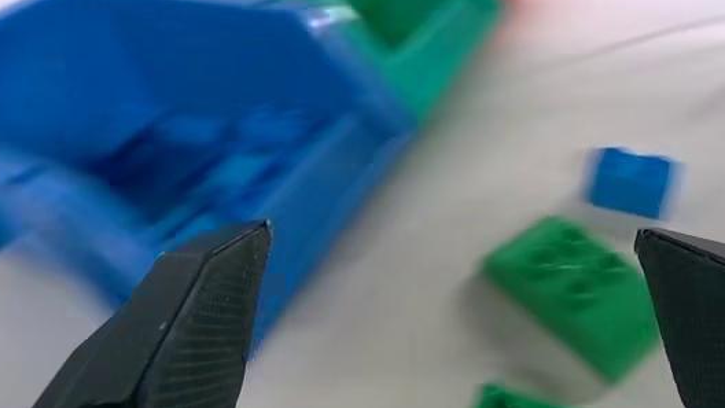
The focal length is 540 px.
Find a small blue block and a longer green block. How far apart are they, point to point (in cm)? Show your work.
Small blue block: pixel (629, 183), depth: about 21.3 cm
Longer green block: pixel (419, 46), depth: about 23.8 cm
Difference across the image: about 10.3 cm
Depth difference = 23.8 - 21.3 = 2.5 cm
Total distance = sqrt(difference across the image^2 + depth difference^2) = sqrt(10.3^2 + 2.5^2) = 10.6 cm
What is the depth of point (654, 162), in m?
0.215
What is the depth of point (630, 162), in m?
0.216
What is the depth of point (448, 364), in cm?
17.9
